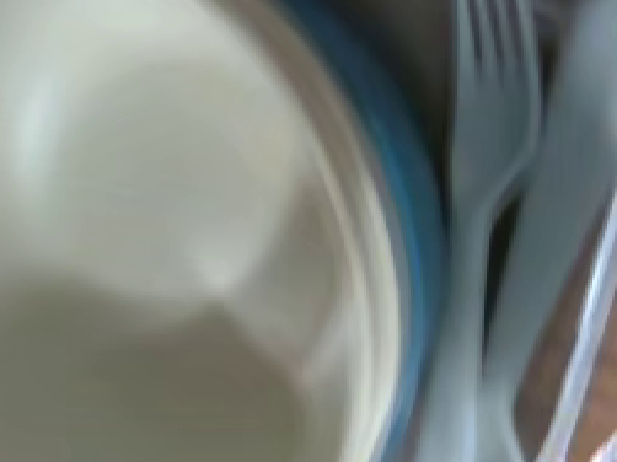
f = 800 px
Q1. Need depth of the blue bowl seen at (411, 232) from the camera. Use mm. A rough figure will do.
A1. It's about 167 millimeters away.

Q2. Tell me by how much the cream bowl seen at (102, 232) is farther from the camera than the pale fork seen at (490, 156). Use mm. A rough figure will do.
A2. Around 33 millimeters, I think.

Q3. Between the surface at (342, 173) and the surface at (251, 266), what's closest to the camera?
A3. Should be the surface at (342, 173).

